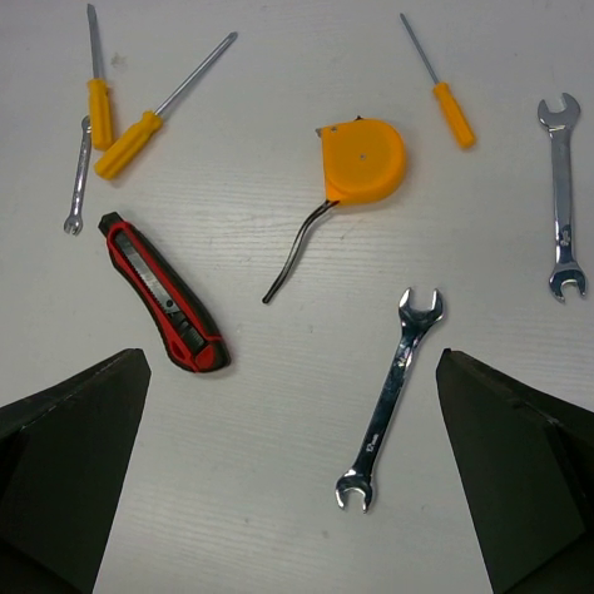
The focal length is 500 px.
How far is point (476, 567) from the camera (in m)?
0.28
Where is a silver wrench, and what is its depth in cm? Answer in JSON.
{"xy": [559, 123], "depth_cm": 31.4}
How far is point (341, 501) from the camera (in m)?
0.31
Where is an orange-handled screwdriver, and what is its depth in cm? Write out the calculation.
Location: (115, 158)
Edges: (99, 176), (236, 32)
Size in the image = √((236 - 99)² + (176 - 32)²) = 199 px
True size ≈ 16.3 cm
Distance from the camera = focal length · true size / size in the image = 500 · 16.3 / 199 = 41.0 cm
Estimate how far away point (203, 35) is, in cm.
41.5
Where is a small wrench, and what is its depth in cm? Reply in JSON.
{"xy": [74, 223], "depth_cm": 41.6}
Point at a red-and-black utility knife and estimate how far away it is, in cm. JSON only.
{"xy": [191, 337], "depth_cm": 34.4}
